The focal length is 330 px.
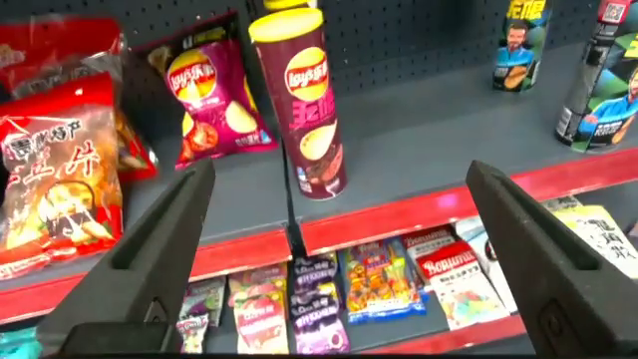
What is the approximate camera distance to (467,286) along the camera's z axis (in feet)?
2.24

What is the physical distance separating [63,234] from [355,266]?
1.821ft

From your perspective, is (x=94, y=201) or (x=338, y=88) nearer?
(x=94, y=201)

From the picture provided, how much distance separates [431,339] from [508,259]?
637 mm

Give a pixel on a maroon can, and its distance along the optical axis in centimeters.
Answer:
(303, 100), 31.4 centimeters

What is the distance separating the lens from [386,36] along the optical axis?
0.56 meters

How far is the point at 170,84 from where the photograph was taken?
0.47 meters

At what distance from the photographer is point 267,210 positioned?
1.327 feet

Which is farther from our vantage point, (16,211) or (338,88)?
(338,88)

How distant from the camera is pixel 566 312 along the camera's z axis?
3.02 inches

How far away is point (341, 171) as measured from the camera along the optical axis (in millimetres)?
389

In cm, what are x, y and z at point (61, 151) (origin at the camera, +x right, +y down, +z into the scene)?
(-36.1, -5.1, 43.6)

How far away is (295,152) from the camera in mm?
362

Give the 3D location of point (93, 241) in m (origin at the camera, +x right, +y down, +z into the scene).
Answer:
(-0.292, 0.069, 0.403)

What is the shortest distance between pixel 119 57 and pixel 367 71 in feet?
1.38

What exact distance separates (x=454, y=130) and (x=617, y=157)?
0.18 meters

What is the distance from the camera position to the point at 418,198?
0.38 meters

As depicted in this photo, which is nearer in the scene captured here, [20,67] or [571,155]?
[571,155]

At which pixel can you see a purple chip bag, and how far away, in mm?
(208, 95), 465 mm
